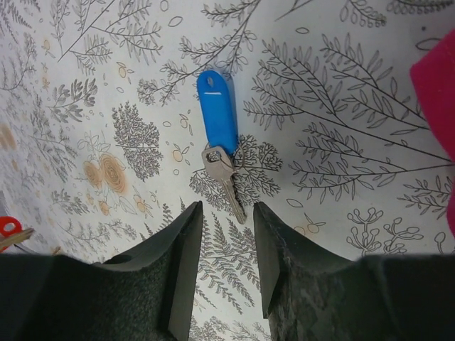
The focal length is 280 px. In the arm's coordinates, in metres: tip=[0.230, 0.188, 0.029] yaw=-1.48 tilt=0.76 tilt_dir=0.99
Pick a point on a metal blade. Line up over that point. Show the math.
Metal blade: at (227, 183)
Spot straight below the gripper: (252, 192)
Gap right in the image ≈ -0.015 m
Gap up in the image ≈ 0.002 m
Image right, in the arm's axes = (cos(yaw), sin(yaw)) = (cos(-1.48), sin(-1.48)) = (0.091, -0.996)
Image up, in the arm's axes = (-sin(yaw), cos(yaw)) = (0.996, 0.091)
Move = gap right × image right + gap up × image up = -0.015 × (0.091, -0.996) + 0.002 × (0.996, 0.091) = (0.001, 0.015) m
Goal = tip + move = (0.230, 0.188) + (0.001, 0.015) = (0.231, 0.203) m
Length of the move = √(0.001² + 0.015²) = 0.015 m
Lined up to begin with (within 0.02 m)? 0.015 < 0.02, so yes
